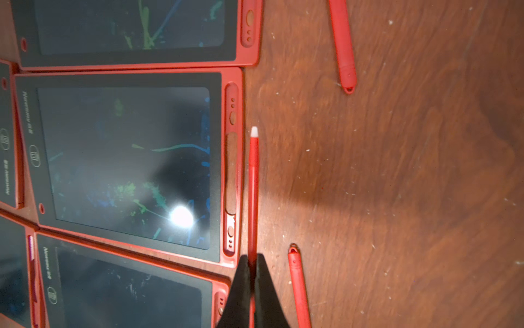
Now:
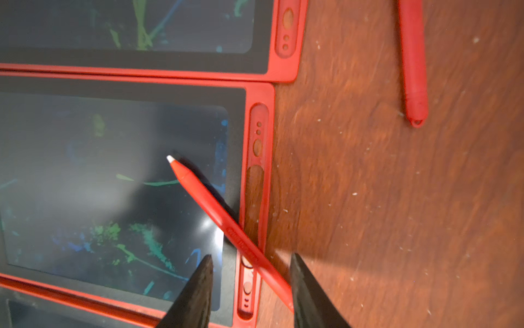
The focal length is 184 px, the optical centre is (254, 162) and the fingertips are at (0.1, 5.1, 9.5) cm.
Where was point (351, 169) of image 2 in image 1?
[304, 130]
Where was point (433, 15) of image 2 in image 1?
[356, 6]
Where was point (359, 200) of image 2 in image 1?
[311, 155]
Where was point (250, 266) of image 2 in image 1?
[232, 213]
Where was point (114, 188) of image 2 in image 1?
[131, 155]
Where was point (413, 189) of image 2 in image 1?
[352, 144]
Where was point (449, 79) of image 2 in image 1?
[372, 54]
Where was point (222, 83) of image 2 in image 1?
[204, 69]
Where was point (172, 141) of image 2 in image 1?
[171, 117]
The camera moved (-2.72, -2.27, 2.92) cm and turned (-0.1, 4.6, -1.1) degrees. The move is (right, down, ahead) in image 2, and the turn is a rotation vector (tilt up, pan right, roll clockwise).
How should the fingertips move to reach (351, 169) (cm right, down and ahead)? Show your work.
In image 1: (304, 130)
Lens distortion: small
With the camera's turn undone = (304, 130) rotated by (0.1, -4.6, 1.1) degrees = (289, 131)
Shift in x = 289 - 351 = -62 px
Pixels from centre = 289 - 254 = 35 px
Depth = (focal length * move right - pixels from centre * move ahead) / shift = (184 * (-2.72) - 35 * 2.92) / (-62) = (-500.48 - 102.2) / (-62) = -602.68 / (-62) = 9.7 cm
Right of the camera = (x - centre x) * depth / focal length = (351 - 254) * 9.7 / 184 = 5.1 cm
Down from the camera = (y - centre y) * depth / focal length = (169 - 162) * 9.7 / 184 = 0.4 cm
Offset = (right, down, depth) - fingertips = (5.1, 0.4, 9.7) - (0.1, 5.1, 9.5) = (5.0, -4.7, 0.2) cm
Is that point where the fingertips would close? no
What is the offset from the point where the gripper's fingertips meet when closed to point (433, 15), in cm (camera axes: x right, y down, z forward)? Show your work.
In image 1: (356, 6)
Lens distortion: small
With the camera's turn undone = (356, 6) rotated by (0.1, -4.6, 1.1) degrees = (340, 14)
Shift in x = 340 - 433 = -93 px
Pixels from centre = 340 - 254 = 86 px
Depth = (focal length * move right - pixels from centre * move ahead) / shift = (184 * (-2.72) - 86 * 2.92) / (-93) = (-500.48 - 251.12) / (-93) = -751.6 / (-93) = 8.1 cm
Right of the camera ~ 7.9 cm
Down from the camera ~ -6.0 cm
Offset = (right, down, depth) - fingertips = (7.9, -6.0, 8.1) - (0.1, 5.1, 9.5) = (7.8, -11.1, -1.4) cm
Is that point where the fingertips would close? no
